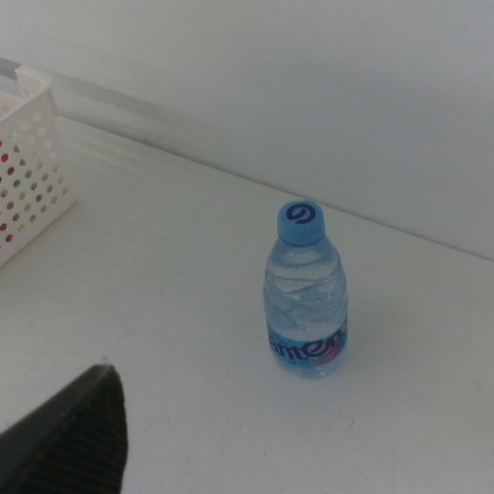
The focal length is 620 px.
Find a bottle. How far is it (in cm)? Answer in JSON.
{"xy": [305, 280], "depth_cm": 42.5}
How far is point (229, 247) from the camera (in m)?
0.632
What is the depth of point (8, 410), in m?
0.507
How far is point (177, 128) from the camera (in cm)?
72.9
